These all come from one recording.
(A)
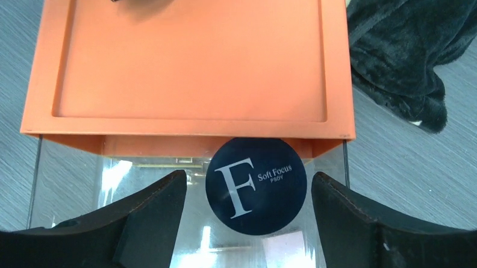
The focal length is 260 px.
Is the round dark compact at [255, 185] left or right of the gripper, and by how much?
0.2 inches right.
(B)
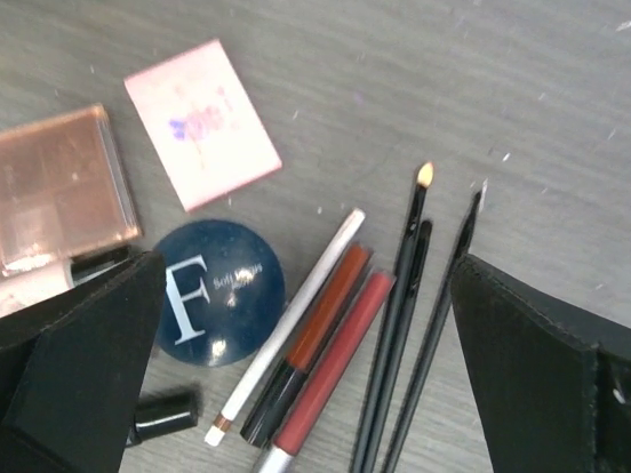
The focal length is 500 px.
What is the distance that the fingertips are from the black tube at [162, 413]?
The fingertips are 4.5 inches from the black tube at [162, 413].
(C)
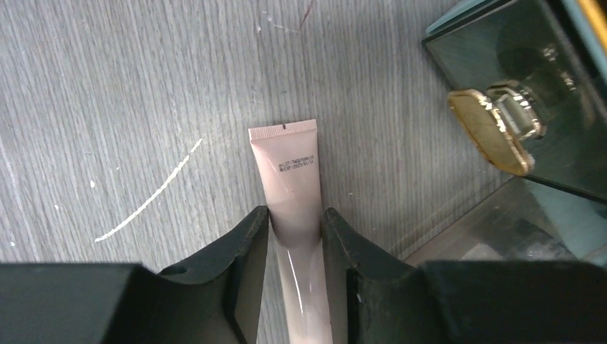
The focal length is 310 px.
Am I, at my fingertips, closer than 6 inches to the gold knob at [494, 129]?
Yes.
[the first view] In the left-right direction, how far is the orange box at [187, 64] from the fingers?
Best guess: 1.2 inches left.
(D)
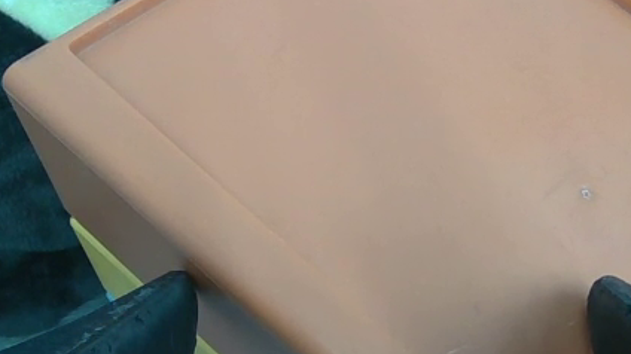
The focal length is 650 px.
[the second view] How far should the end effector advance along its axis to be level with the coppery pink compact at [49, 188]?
About 2.9 inches.
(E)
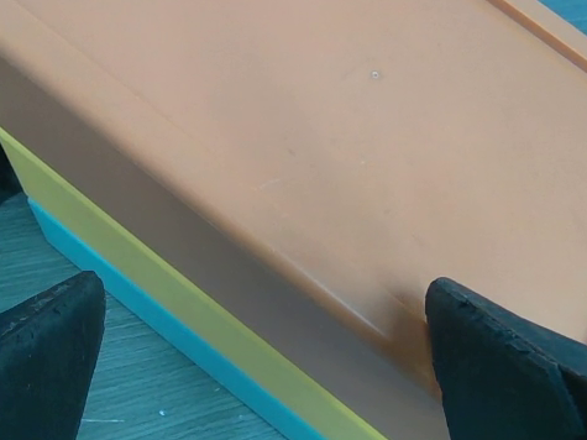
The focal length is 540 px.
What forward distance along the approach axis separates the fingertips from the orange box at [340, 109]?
Something like 2.4 inches.
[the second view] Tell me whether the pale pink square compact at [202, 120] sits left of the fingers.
Yes.
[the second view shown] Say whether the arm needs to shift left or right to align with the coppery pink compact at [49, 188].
That's left.
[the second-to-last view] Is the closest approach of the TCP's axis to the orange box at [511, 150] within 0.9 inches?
No.
